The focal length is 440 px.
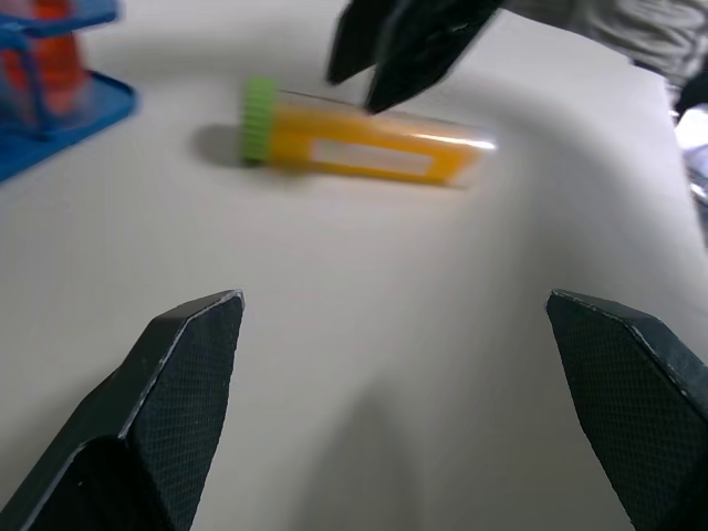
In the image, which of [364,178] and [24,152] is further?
[364,178]

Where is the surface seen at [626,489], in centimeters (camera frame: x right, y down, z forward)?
(4.4, 3.7, 7.1)

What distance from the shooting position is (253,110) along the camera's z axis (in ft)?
0.557

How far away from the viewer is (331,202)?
18.2 cm

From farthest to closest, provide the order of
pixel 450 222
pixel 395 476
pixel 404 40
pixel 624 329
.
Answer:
1. pixel 450 222
2. pixel 404 40
3. pixel 395 476
4. pixel 624 329

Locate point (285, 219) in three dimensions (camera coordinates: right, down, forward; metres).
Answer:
(-0.026, -0.018, 0.168)

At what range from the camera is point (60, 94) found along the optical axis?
16.5 cm

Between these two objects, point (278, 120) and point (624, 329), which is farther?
point (278, 120)

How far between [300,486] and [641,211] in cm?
23.6

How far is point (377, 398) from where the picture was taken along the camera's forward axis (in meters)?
0.122

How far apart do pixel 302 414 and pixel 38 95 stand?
5.76 inches

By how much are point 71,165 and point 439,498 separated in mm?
171

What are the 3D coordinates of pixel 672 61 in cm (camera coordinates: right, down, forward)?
(64.0, -41.5, 87.8)

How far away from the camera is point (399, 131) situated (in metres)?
0.191

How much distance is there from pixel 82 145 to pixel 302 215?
94 millimetres

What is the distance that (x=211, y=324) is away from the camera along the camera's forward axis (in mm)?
82

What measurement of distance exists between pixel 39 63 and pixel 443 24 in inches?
5.56

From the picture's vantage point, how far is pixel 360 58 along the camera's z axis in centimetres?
20.3

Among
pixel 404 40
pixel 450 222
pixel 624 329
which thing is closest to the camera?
pixel 624 329

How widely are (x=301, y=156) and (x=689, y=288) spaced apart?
0.608 feet

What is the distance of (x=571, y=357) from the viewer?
0.295 ft

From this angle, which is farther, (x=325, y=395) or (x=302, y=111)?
(x=302, y=111)

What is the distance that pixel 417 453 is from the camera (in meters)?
0.114
